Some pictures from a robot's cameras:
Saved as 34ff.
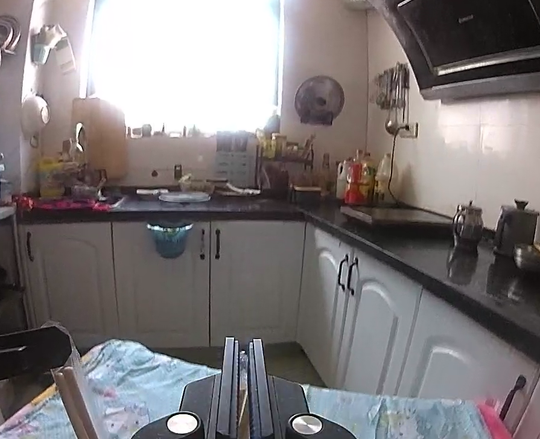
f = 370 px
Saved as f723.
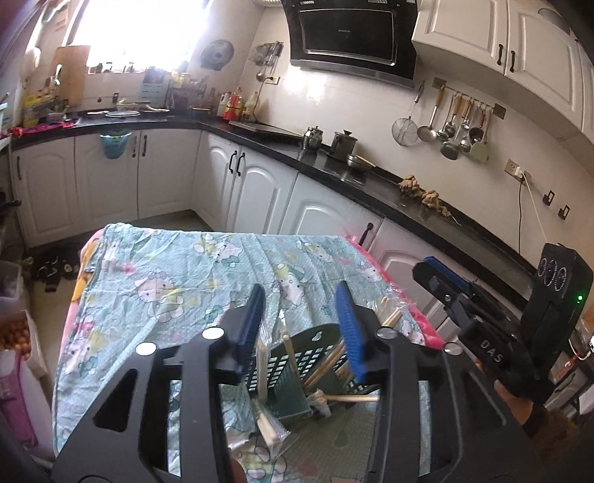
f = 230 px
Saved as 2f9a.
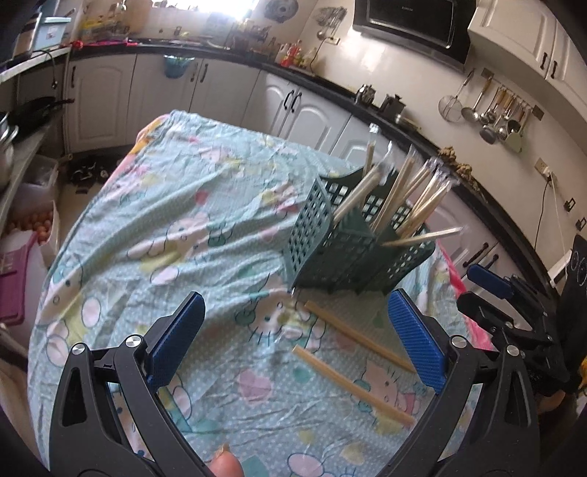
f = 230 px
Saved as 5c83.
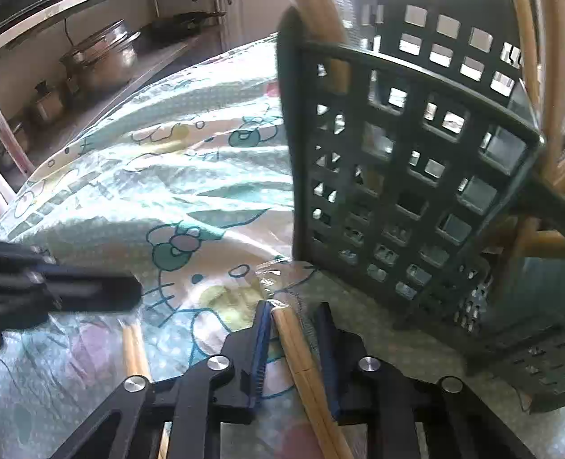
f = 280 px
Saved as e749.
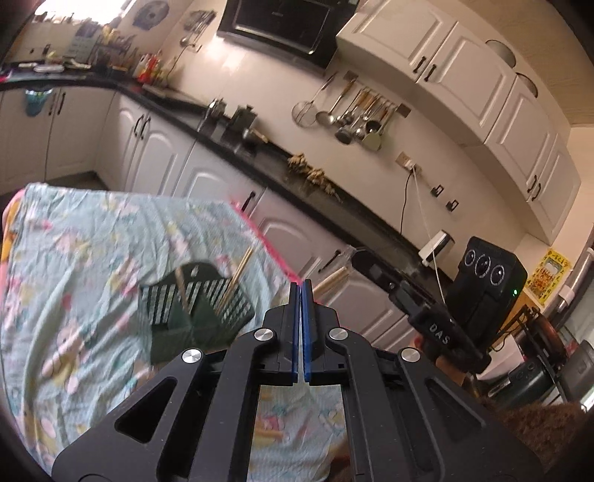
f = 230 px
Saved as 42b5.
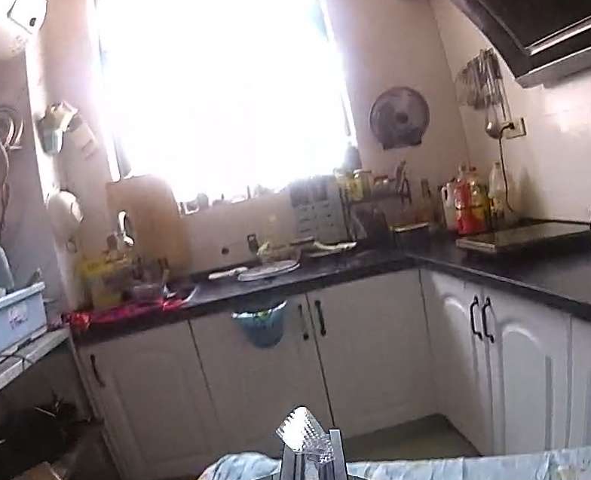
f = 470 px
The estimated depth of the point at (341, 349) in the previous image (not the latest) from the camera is 0.07 metres.
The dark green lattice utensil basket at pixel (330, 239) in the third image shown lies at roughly 0.22 metres from the camera.
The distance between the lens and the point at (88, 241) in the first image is 1.40 metres.
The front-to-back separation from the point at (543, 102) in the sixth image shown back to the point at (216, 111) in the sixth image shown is 0.64 metres.
